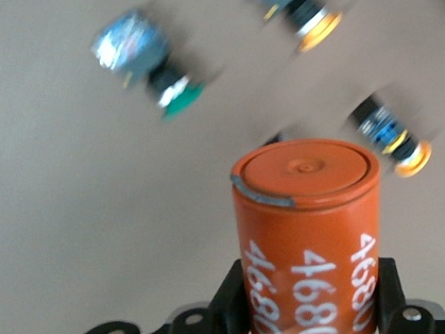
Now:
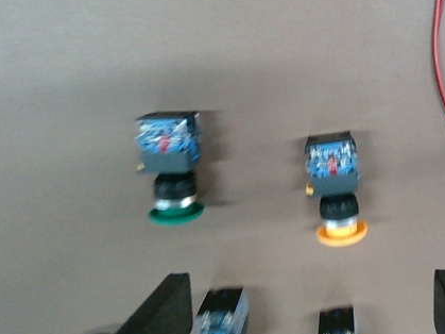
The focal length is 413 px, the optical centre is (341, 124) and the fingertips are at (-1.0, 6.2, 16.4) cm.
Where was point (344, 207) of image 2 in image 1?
[308, 5]
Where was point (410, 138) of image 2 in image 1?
out of view
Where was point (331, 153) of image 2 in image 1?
out of view
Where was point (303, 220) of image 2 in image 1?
[287, 47]
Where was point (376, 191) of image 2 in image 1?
out of view
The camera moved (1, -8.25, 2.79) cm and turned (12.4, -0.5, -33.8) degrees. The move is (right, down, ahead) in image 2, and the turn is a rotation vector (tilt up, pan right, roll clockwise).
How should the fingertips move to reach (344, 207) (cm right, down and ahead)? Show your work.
Match in image 1: (308, 5)
Lens distortion: small
With the camera's turn undone = (308, 5) rotated by (-12.4, 0.5, 33.8) degrees = (357, 95)
Disparity in y = 95 - 207 = -112 px
Pixels from centre = 95 - 124 = -29 px
Depth = (focal length * move down - pixels from centre * move ahead) / disparity = (413 * (-8.25) - (-29) * 2.79) / (-112) = (-3407.25 - (-80.91)) / (-112) = -3326.34 / (-112) = 29.7 cm
Right of the camera = (x - centre x) * depth / focal length = (344 - 341) * 29.7 / 413 = 0.2 cm
Down from the camera = (y - centre y) * depth / focal length = (207 - 124) * 29.7 / 413 = 6.0 cm
From the fingertips = (right, down, depth) - fingertips = (0.2, 6.0, 29.7) - (-1.0, 6.2, 16.4) = (1.2, -0.2, 13.3) cm
Is that point where the fingertips would close? no
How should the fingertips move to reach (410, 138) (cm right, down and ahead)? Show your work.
Match in image 1: out of view, so can't triangulate
Estimated depth: about 31.6 cm
Right of the camera = (x - centre x) * depth / focal length = (410 - 341) * 31.6 / 413 = 5.3 cm
Down from the camera = (y - centre y) * depth / focal length = (138 - 124) * 31.6 / 413 = 1.1 cm
From the fingertips = (right, down, depth) - fingertips = (5.3, 1.1, 31.6) - (-1.0, 6.2, 16.4) = (6.3, -5.1, 15.2) cm
Is that point where the fingertips would close? no
